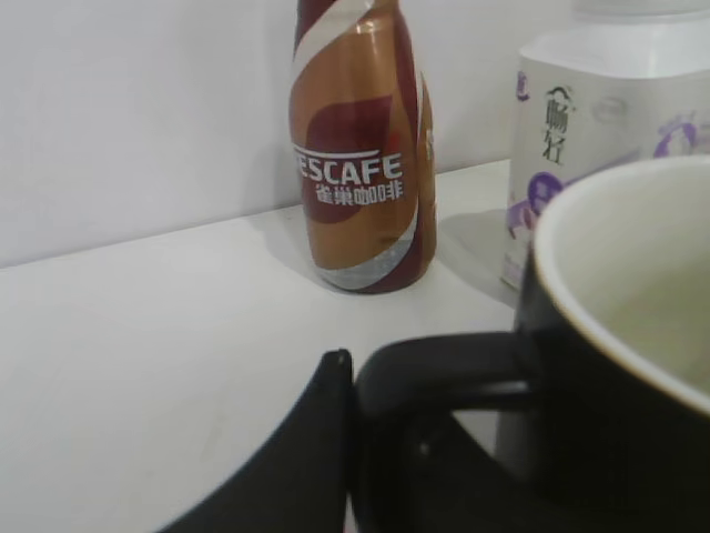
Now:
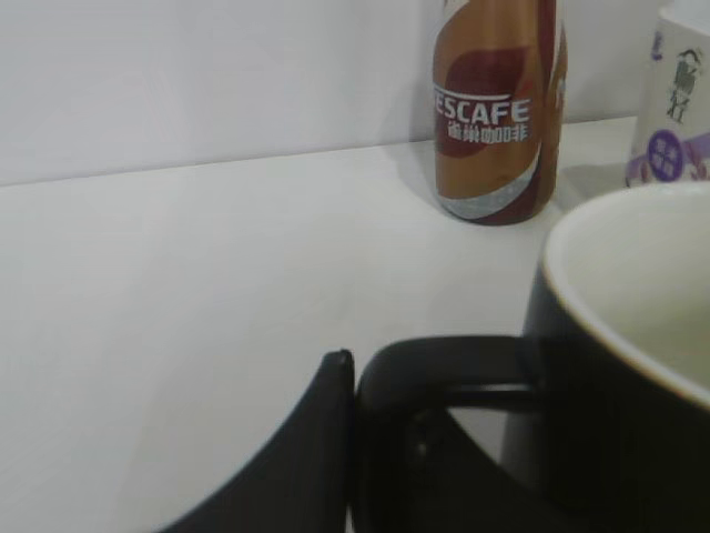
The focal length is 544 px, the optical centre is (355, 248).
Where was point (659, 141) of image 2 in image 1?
[539, 185]
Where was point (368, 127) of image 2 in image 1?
[227, 198]
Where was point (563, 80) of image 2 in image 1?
[430, 130]
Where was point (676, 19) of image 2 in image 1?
[537, 57]
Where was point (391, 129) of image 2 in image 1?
[252, 197]
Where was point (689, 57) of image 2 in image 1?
[558, 94]
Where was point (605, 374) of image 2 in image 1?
on the gripper
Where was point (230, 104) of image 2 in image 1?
[50, 189]
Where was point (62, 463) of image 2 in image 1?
out of view
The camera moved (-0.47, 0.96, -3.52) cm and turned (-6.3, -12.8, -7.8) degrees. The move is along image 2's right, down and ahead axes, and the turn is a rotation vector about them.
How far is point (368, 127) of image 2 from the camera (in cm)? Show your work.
Same point in image 1: (227, 198)
Lens distortion: small
Without the rotation = (227, 198) rotated by (6.3, 12.8, 7.8) degrees = (361, 130)
Disparity in x = 361 - 368 = -7 px, too small to triangulate
Depth by eye ~ 33.4 cm
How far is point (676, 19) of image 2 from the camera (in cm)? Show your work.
Same point in image 1: (537, 57)
Lens distortion: small
Without the rotation = (537, 57) rotated by (6.3, 12.8, 7.8) degrees = (733, 0)
Disparity in x = 733 - 676 = 57 px
Pixels from centre = 733 - 355 = 378 px
Depth = (focal length * move right - pixels from centre * move ahead) / disparity = (544 * (-0.47) - 378 * (-3.52)) / 57 = (-255.68 - (-1330.56)) / 57 = 1074.88 / 57 = 18.9 cm
